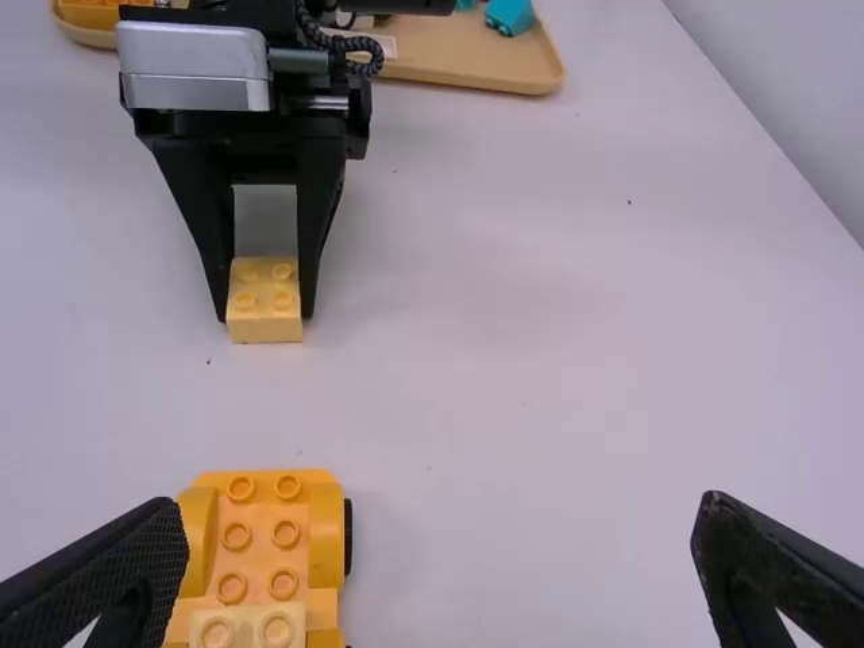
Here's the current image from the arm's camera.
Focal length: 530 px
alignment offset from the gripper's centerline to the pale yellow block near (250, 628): 2.0 inches left and 2.6 inches down
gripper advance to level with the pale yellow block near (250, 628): 1.0 inches
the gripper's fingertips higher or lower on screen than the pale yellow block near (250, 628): higher
